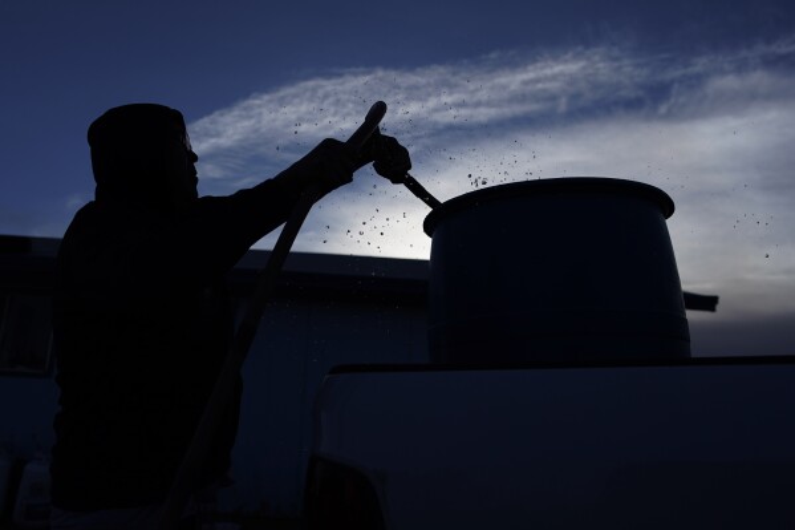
Q1. Would you mind estimating how wide the large barrel located at 555,275 is?
A1. 0.58 meters

Q2. If I'm looking through this camera, how far away is the large barrel located at 555,275?
A2. 2.38 meters

Q3. From the camera, how far is the man's cap?
A3. 2.37 meters

